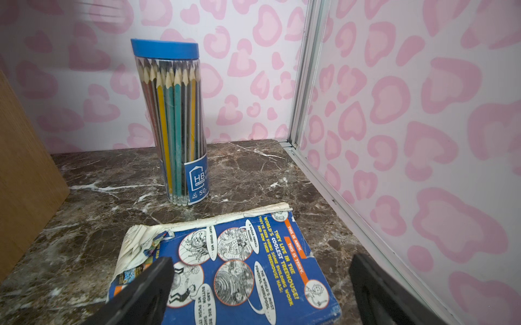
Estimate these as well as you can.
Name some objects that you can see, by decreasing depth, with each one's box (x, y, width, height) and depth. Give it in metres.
pencil: [174, 67, 11, 138]; 0.261 m
pencil: [195, 63, 10, 95]; 0.252 m
pencil: [182, 68, 9, 137]; 0.213 m
pencil: [157, 70, 15, 127]; 0.207 m
clear pencil container: [131, 39, 78, 167]; 0.191 m
blue book: [108, 211, 233, 114]; 0.186 m

